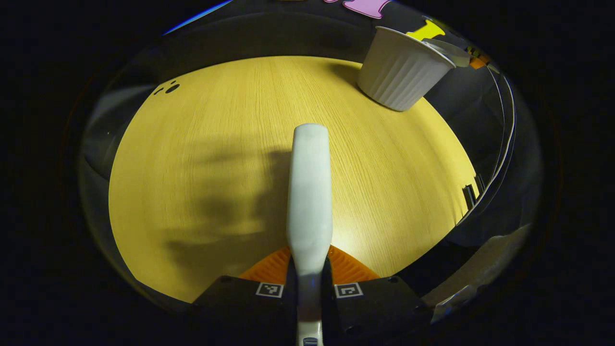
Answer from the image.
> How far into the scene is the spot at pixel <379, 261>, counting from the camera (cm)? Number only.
17.9
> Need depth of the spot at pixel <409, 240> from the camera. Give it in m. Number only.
0.197
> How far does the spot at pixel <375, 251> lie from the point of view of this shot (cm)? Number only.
18.5
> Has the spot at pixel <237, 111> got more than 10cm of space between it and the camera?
yes
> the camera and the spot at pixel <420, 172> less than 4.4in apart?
no
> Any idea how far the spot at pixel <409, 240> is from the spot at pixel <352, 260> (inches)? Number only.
6.9
